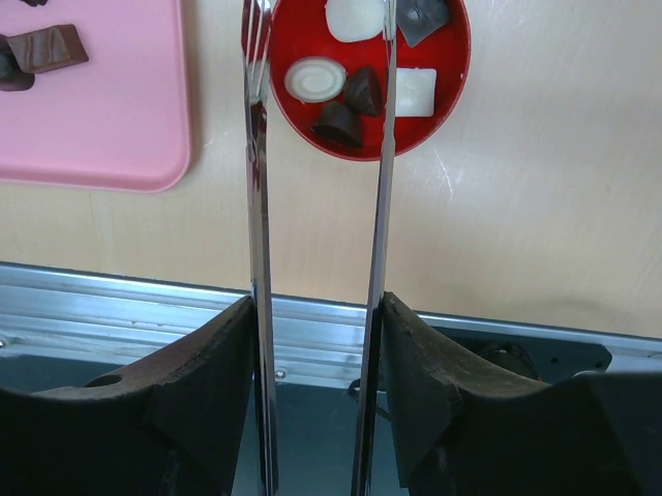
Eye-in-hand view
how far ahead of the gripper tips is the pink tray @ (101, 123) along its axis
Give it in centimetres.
Approx. 15.2 centimetres
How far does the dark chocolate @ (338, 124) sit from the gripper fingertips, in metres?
Approx. 0.132 metres
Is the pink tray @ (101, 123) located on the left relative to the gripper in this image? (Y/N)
Y
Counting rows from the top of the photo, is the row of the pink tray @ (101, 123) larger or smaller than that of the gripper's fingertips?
Smaller
